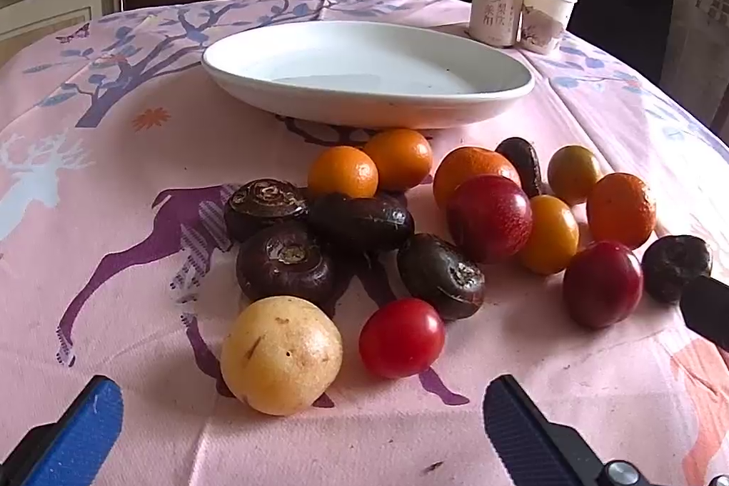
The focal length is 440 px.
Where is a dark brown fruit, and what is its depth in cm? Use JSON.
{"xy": [435, 273], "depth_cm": 16.7}
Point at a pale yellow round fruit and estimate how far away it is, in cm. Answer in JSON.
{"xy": [280, 356], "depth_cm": 14.1}
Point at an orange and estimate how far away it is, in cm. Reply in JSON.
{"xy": [622, 209], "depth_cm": 19.1}
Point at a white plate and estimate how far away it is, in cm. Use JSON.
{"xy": [344, 73], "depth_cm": 35.6}
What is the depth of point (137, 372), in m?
0.164
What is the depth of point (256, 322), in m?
0.149
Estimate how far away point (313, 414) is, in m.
0.151
